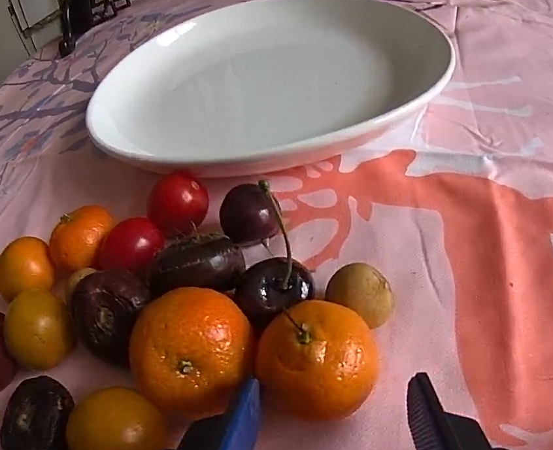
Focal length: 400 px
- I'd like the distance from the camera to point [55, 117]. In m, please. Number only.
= 0.347
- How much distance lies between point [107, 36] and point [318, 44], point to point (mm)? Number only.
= 357
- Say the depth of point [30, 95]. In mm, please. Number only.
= 434
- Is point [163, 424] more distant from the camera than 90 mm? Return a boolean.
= True
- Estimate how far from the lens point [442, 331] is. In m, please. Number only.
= 0.141
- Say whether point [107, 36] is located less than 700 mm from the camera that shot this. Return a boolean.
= True
